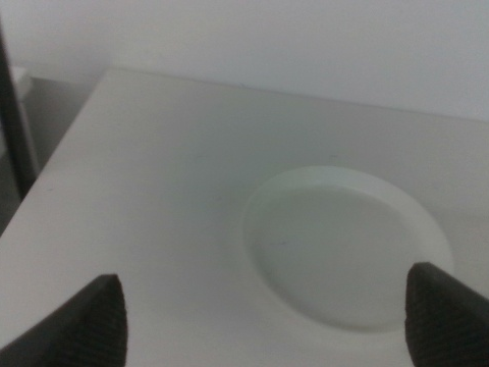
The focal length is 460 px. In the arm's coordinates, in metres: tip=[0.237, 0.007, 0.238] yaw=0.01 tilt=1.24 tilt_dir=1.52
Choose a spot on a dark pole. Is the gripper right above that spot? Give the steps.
Dark pole: at (15, 125)
Where the gripper would land: below the image
Gap right in the image: about -0.195 m
Gap up in the image: about 0.290 m
Image right, in the arm's axes = (cos(yaw), sin(yaw)) = (cos(0.01), sin(0.01)) = (1.000, 0.010)
Image up, in the arm's axes = (-sin(yaw), cos(yaw)) = (-0.010, 1.000)
Move = gap right * image right + gap up * image up = -0.195 * (1.000, 0.010) + 0.290 * (-0.010, 1.000) = (-0.198, 0.288) m
New position = tip + move = (0.237, 0.007) + (-0.198, 0.288) = (0.039, 0.295) m
Distance to move = sqrt((-0.198)^2 + 0.288^2) = 0.349 m
Lined up (within 0.02 m)? 0.349 >= 0.02, so no
